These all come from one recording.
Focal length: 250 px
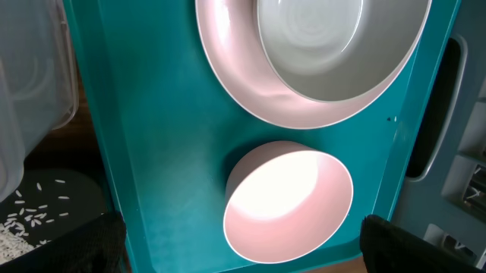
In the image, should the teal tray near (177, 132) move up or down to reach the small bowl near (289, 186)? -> down
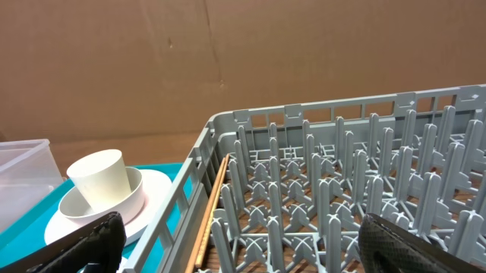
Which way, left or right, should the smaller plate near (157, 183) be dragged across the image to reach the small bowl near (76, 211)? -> left
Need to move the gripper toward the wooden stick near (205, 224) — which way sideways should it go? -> left
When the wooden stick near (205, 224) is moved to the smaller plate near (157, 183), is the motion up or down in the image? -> up
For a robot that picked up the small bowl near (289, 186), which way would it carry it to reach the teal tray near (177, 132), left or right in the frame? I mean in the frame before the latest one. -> left
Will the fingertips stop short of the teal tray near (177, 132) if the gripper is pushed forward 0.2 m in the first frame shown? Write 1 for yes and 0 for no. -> 0
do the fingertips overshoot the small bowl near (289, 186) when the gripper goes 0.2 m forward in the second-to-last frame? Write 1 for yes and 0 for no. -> 1
